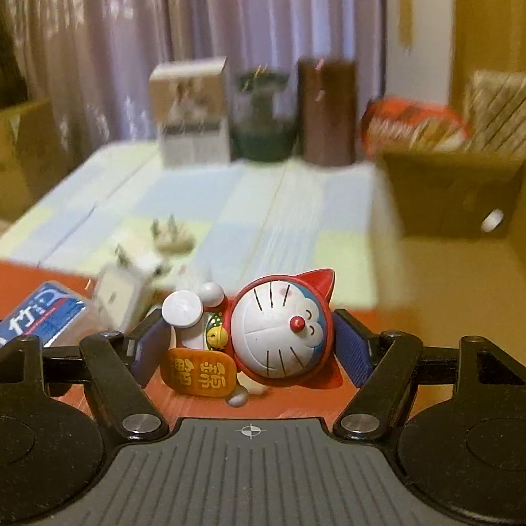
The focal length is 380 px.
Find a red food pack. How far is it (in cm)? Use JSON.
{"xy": [416, 127], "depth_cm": 59.3}
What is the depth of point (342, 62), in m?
0.586
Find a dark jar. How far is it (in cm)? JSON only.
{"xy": [264, 114], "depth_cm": 65.6}
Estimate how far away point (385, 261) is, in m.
0.312
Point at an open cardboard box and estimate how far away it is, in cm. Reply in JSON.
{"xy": [525, 280], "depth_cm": 37.5}
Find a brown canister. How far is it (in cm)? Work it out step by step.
Pixel: (327, 112)
Endpoints: (297, 112), (356, 112)
Span in pixels = 356 - 297 = 59 px
Real span: about 10.6 cm
Depth = focal length * real span / span in pixels = 380 * 10.6 / 59 = 68.3 cm
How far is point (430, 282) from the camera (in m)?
0.398
